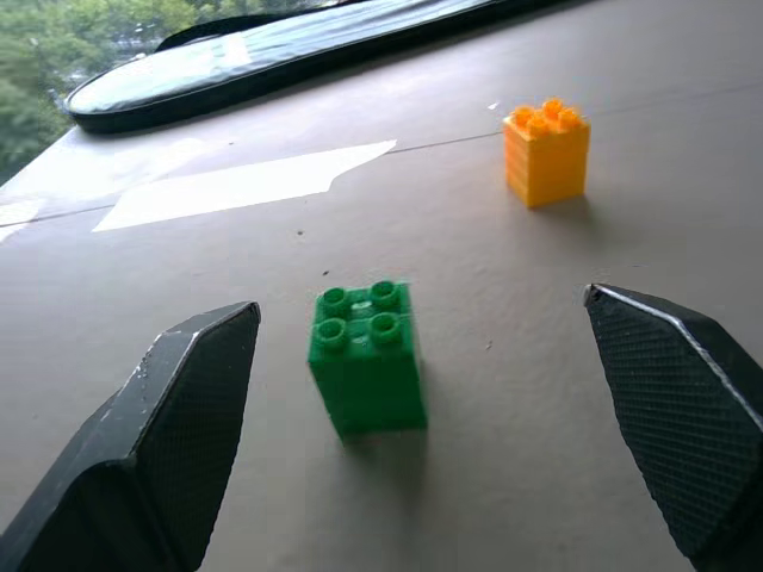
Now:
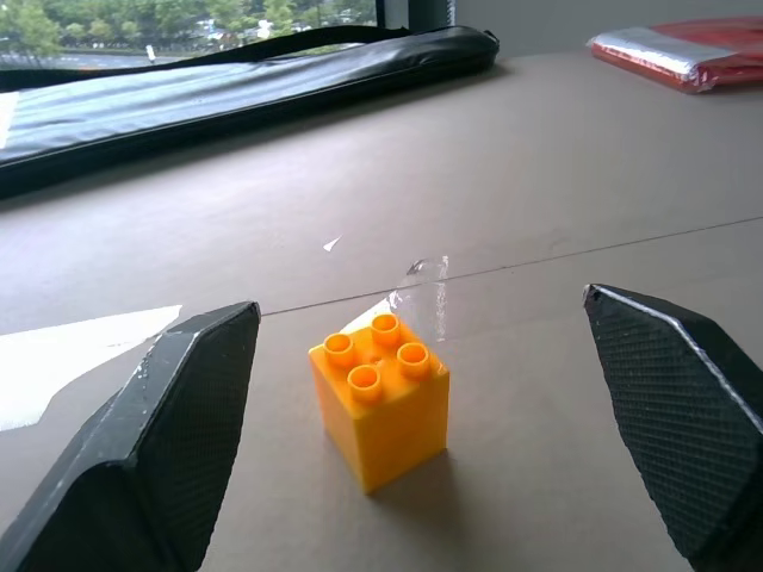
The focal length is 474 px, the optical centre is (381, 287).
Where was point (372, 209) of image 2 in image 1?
[522, 84]
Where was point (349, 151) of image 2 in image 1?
[498, 53]
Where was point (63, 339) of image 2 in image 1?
[324, 159]
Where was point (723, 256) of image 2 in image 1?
out of view
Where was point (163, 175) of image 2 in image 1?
[354, 80]
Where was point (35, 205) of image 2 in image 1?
[268, 103]
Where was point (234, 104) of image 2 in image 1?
[404, 22]
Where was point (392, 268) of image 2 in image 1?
hidden
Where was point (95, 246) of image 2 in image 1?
[322, 119]
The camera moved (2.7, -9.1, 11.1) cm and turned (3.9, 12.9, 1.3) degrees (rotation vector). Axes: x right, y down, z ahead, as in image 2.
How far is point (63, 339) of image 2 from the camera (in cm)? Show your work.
In image 1: (324, 159)
Lens distortion: small
Without the rotation = (324, 159) rotated by (-3.9, -12.9, -1.3) degrees = (210, 190)
Shift in y = 190 − 339 = -149 px
Pixels from centre = 190 − 287 = -97 px
Depth = (focal length × move down − pixels from centre × move ahead) / shift = (474 × (-9.1) − (-97) × 11.1) / (-149) = (-4313.4 − (-1076.7)) / (-149) = -3236.7 / (-149) = 21.7 cm
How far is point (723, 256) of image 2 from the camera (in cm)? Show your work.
In image 1: out of view, so can't triangulate
Estimated depth ≈ 22.4 cm
